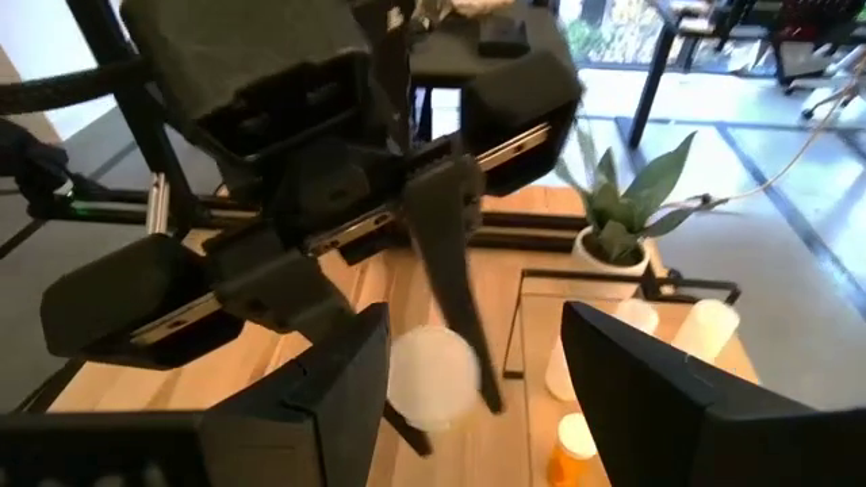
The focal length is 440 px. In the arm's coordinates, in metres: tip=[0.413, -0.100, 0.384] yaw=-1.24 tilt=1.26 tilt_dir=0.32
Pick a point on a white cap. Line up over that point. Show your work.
White cap: pixel (575, 437)
Spot straight below the gripper: (478, 359)
Gap right in the image: about 0.077 m
Gap up in the image: about 0.060 m, ignoring height (the point only appears below the landing spot because of the viewpoint)
Image right, in the arm's axes = (cos(yaw), sin(yaw)) = (cos(-1.24), sin(-1.24)) = (0.325, -0.946)
Image up, in the arm's axes = (-sin(yaw), cos(yaw)) = (0.946, 0.325)
Move = gap right * image right + gap up * image up = 0.077 * (0.325, -0.946) + 0.060 * (0.946, 0.325) = (0.082, -0.053) m
New position = tip + move = (0.413, -0.100) + (0.082, -0.053) = (0.495, -0.153) m
Length of the move = sqrt(0.082^2 + (-0.053)^2) = 0.098 m
Already lined up (within 0.02 m)? 0.098 >= 0.02, so no
